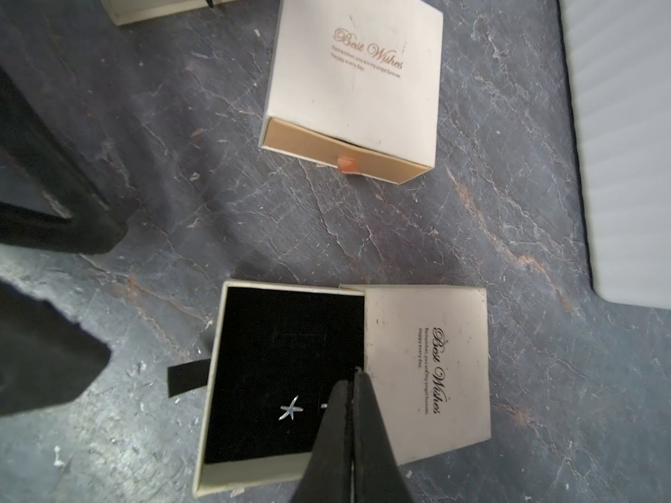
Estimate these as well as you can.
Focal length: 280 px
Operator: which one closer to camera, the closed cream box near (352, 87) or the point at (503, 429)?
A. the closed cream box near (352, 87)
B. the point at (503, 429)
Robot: A
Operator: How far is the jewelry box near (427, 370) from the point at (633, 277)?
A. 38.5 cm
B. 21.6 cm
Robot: B
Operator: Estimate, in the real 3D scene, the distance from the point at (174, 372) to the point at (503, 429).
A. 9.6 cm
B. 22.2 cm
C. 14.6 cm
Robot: B
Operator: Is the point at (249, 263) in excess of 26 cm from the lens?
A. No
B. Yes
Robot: A
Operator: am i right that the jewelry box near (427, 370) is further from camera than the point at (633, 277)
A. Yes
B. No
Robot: B
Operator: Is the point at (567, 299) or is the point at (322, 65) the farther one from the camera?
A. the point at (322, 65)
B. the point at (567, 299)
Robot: B
